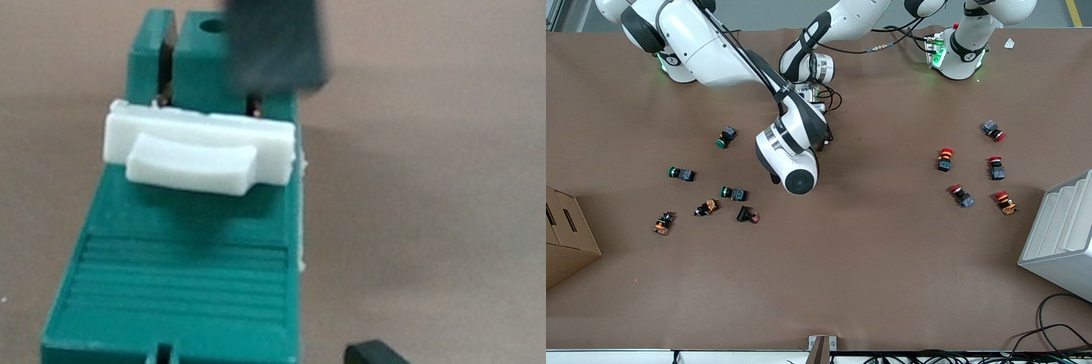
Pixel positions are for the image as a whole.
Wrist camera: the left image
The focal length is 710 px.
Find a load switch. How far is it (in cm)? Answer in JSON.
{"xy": [183, 273], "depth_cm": 12.8}
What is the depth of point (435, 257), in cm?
17.3
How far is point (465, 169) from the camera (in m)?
0.205
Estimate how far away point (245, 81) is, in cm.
15.3
